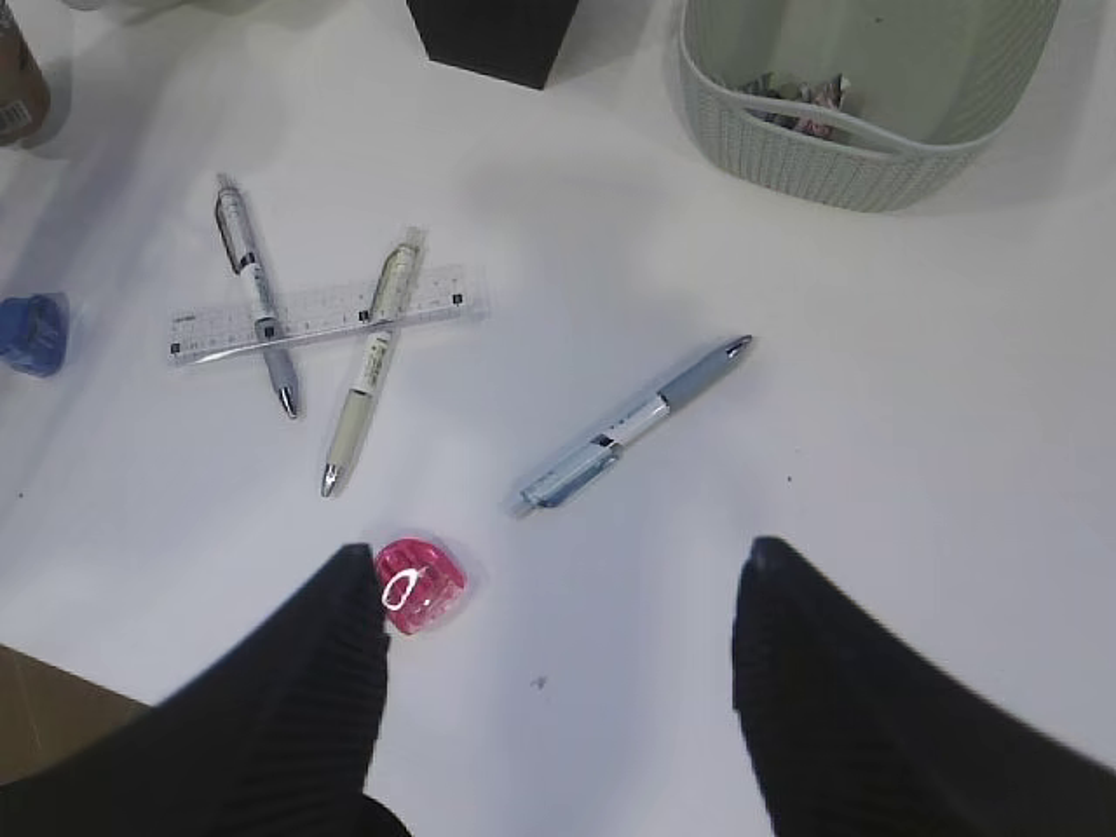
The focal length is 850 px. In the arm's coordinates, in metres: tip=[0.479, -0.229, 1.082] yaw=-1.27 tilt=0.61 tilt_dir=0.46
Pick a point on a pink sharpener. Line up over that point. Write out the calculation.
Pink sharpener: pixel (421, 576)
Where the gripper would land: (612, 541)
Offset right in the image ≈ -0.089 m
Offset up in the image ≈ -0.014 m
Image right, in the arm's axes = (cos(yaw), sin(yaw)) = (cos(-1.27), sin(-1.27)) = (0.296, -0.955)
Image up, in the arm's axes = (-sin(yaw), cos(yaw)) = (0.955, 0.296)
Move = offset right × image right + offset up × image up = -0.089 × (0.296, -0.955) + (-0.014) × (0.955, 0.296) = (-0.040, 0.081) m
Goal = tip + move = (0.479, -0.229) + (-0.040, 0.081) = (0.439, -0.148) m
Distance to move = √((-0.040)² + 0.081²) = 0.090 m
Lined up to begin with (within 0.02 m)? 0.090 ≥ 0.02, so no
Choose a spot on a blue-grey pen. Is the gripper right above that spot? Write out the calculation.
Blue-grey pen: pixel (595, 457)
Where the gripper would land: (612, 541)
Offset right in the image ≈ -0.007 m
Offset up in the image ≈ 0.041 m
Image right, in the arm's axes = (cos(yaw), sin(yaw)) = (cos(-1.27), sin(-1.27)) = (0.296, -0.955)
Image up, in the arm's axes = (-sin(yaw), cos(yaw)) = (0.955, 0.296)
Move = offset right × image right + offset up × image up = -0.007 × (0.296, -0.955) + 0.041 × (0.955, 0.296) = (0.037, 0.019) m
Goal = tip + move = (0.479, -0.229) + (0.037, 0.019) = (0.516, -0.210) m
Distance to move = √(0.037² + 0.019²) = 0.042 m
Lined up (within 0.02 m)? 0.042 ≥ 0.02, so no
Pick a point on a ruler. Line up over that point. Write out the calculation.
Ruler: pixel (218, 332)
Where the gripper would land: (612, 541)
Offset right in the image ≈ -0.206 m
Offset up in the image ≈ 0.113 m
Image right, in the arm's axes = (cos(yaw), sin(yaw)) = (cos(-1.27), sin(-1.27)) = (0.296, -0.955)
Image up, in the arm's axes = (-sin(yaw), cos(yaw)) = (0.955, 0.296)
Move = offset right × image right + offset up × image up = -0.206 × (0.296, -0.955) + 0.113 × (0.955, 0.296) = (0.047, 0.230) m
Goal = tip + move = (0.479, -0.229) + (0.047, 0.230) = (0.526, 0.001) m
Distance to move = √(0.047² + 0.230²) = 0.235 m
Lined up to begin with (within 0.02 m)? 0.235 ≥ 0.02, so no
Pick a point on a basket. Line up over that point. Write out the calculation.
Basket: pixel (939, 70)
Where the gripper would land: (612, 541)
Offset right in the image ≈ 0.177 m
Offset up in the image ≈ 0.244 m
Image right, in the arm's axes = (cos(yaw), sin(yaw)) = (cos(-1.27), sin(-1.27)) = (0.296, -0.955)
Image up, in the arm's axes = (-sin(yaw), cos(yaw)) = (0.955, 0.296)
Move = offset right × image right + offset up × image up = 0.177 × (0.296, -0.955) + 0.244 × (0.955, 0.296) = (0.285, -0.097) m
Goal = tip + move = (0.479, -0.229) + (0.285, -0.097) = (0.764, -0.326) m
Distance to move = √(0.285² + (-0.097)²) = 0.301 m
Lined up to begin with (within 0.02 m)? 0.301 ≥ 0.02, so no
